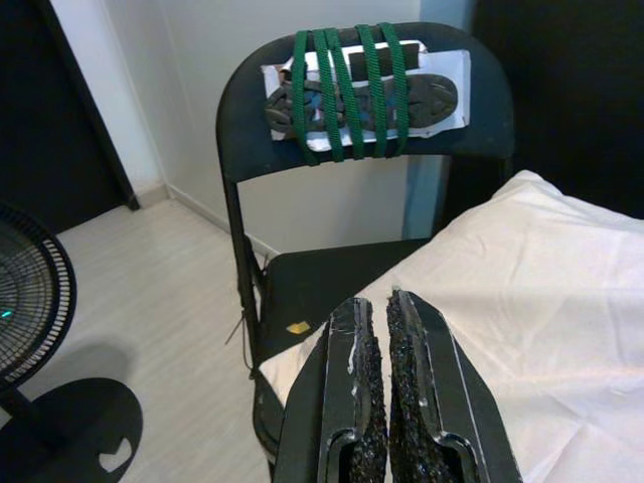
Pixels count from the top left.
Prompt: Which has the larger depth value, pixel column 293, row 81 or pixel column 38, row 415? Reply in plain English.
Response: Pixel column 38, row 415 lies farther out.

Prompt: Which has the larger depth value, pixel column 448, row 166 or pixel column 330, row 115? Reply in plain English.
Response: Pixel column 448, row 166 lies farther out.

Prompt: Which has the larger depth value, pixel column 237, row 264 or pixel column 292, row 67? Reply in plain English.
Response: Pixel column 237, row 264 lies farther out.

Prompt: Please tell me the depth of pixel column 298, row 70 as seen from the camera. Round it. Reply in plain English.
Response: I'd say 55cm.

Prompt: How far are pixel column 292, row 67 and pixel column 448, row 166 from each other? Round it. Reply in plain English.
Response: Straight line: 39cm.

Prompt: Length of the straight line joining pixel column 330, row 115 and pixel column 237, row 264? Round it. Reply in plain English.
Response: That's roughly 27cm.

